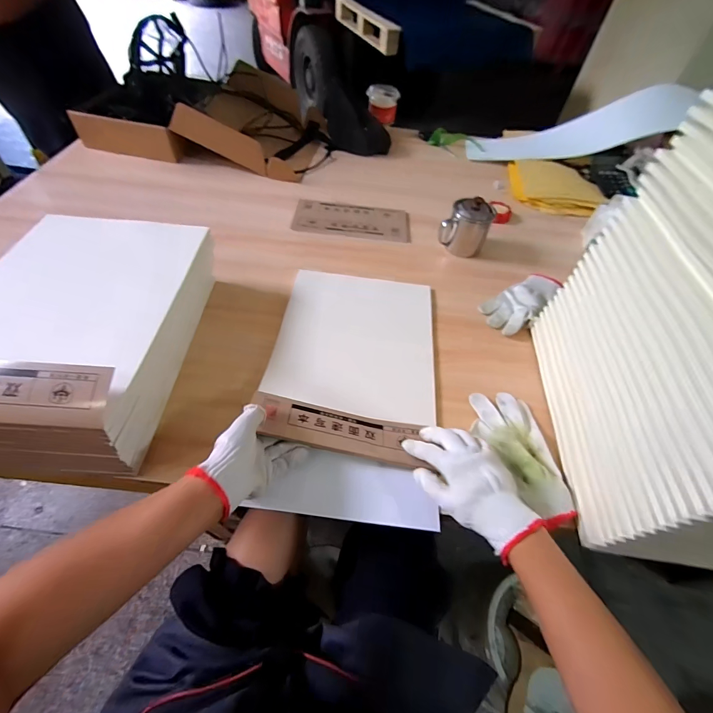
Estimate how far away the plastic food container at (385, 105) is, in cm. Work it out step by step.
Opposite edges: (383, 84), (383, 125)
Actual size ≈ 12.6 cm
Apparent size = 125 − 84 = 41 px
Focal length ≈ 350 px
Depth = focal length × actual size ÷ apparent size = 350 × 12.6 ÷ 41 = 107.6 cm
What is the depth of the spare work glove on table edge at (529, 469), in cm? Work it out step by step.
Opposite edges: (472, 394), (572, 524)
Actual size ≈ 22.8 cm
Apparent size = √((572 − 472)² + (524 − 394)²) = 164 px
Depth = focal length × actual size ÷ apparent size = 350 × 22.8 ÷ 164 = 48.7 cm
